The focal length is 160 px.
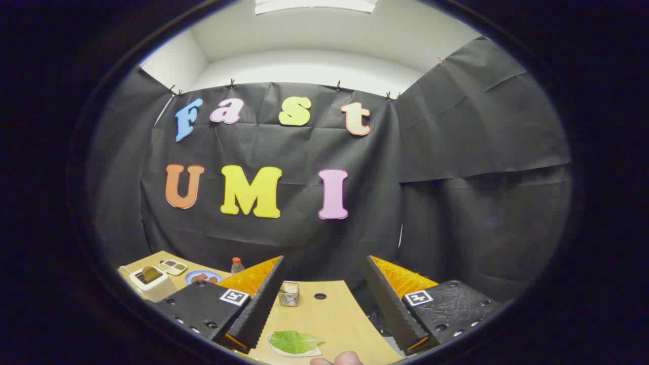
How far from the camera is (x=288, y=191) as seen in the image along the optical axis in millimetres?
867

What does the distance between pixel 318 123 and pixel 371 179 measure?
20.02 inches

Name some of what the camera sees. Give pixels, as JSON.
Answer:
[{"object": "worktop", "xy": [324, 314]}]

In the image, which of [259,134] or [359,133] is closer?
[259,134]

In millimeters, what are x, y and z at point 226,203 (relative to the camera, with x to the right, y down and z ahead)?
(-586, 118, 791)

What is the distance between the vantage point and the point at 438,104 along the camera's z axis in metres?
0.62

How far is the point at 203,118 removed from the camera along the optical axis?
76.2cm

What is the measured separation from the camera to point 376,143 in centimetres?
95.8

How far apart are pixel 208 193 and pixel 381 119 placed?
1222 mm

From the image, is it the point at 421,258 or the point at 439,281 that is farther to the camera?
the point at 421,258

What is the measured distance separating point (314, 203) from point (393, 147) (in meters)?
0.63

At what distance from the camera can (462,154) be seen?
0.53 m

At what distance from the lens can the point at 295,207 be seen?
86.4cm

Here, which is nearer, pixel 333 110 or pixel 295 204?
pixel 295 204

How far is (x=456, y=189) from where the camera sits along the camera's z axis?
22.04 inches

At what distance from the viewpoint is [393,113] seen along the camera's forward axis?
3.294ft

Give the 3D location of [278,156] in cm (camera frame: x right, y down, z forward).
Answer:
(-28.5, -18.5, 86.7)

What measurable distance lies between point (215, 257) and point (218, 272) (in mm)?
161
